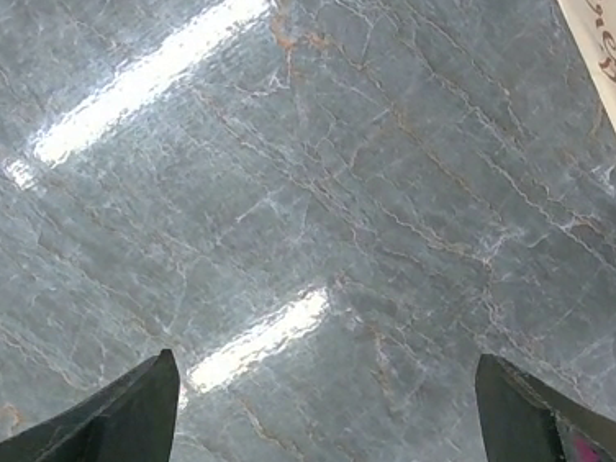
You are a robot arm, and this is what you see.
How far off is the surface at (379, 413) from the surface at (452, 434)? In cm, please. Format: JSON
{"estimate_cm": 4.4}
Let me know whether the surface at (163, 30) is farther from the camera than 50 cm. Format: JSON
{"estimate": false}
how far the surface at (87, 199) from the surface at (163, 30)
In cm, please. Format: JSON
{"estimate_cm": 9.9}
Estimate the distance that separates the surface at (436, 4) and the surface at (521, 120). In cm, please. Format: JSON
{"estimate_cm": 7.2}
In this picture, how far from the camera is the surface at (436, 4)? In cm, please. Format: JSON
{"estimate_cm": 32.3}
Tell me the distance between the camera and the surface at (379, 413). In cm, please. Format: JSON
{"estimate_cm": 36.1}
